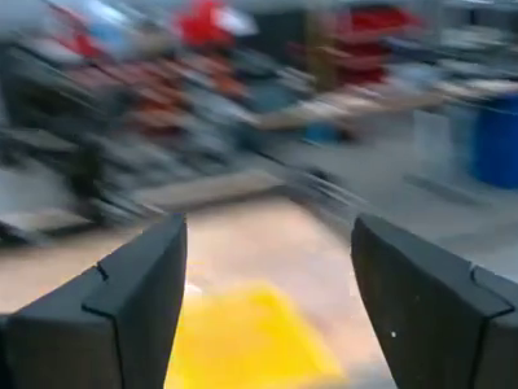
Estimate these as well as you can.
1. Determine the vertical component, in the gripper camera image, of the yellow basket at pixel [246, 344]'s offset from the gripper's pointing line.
Down 0.235 m.
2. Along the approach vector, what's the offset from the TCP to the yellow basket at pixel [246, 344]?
0.200 m.
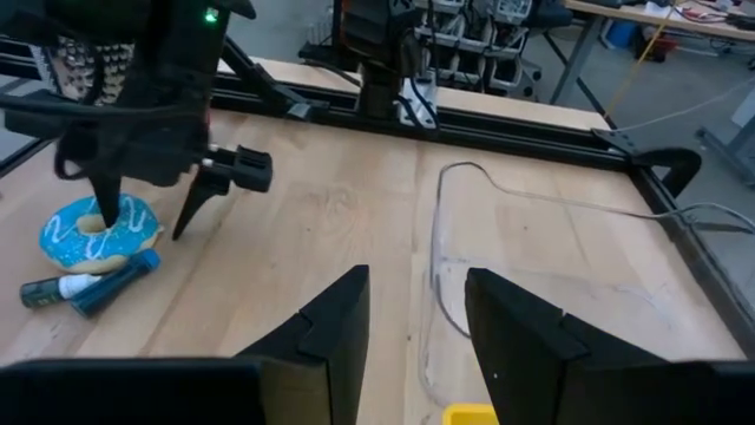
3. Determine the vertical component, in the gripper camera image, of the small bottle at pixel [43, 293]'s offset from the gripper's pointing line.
Down 0.099 m.
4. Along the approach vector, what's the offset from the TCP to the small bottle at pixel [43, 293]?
0.148 m.
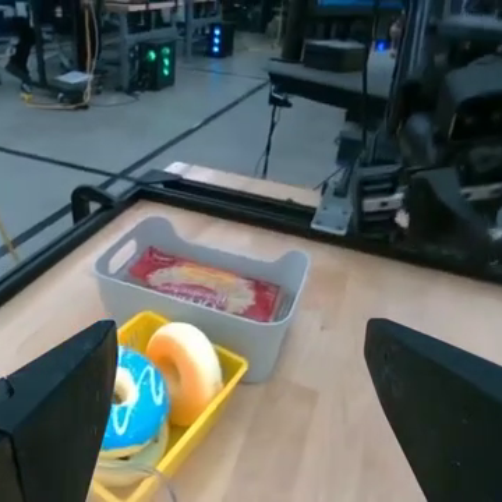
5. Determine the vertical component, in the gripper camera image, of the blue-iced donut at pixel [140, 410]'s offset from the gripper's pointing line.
Down 0.154 m.
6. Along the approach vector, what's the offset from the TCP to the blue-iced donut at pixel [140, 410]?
0.163 m.
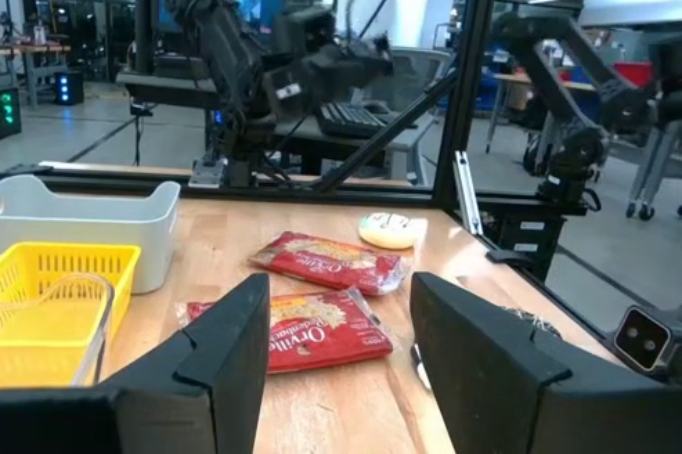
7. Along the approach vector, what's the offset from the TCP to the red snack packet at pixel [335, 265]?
0.363 m.
